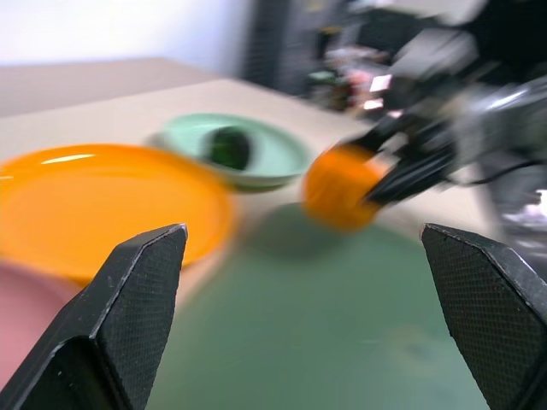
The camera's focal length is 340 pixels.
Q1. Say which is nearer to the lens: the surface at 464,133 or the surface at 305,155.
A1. The surface at 464,133.

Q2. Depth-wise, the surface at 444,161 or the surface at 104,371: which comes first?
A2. The surface at 104,371.

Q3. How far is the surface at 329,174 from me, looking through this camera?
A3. About 10.2 inches.

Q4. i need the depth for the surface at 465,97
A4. About 10.0 inches.

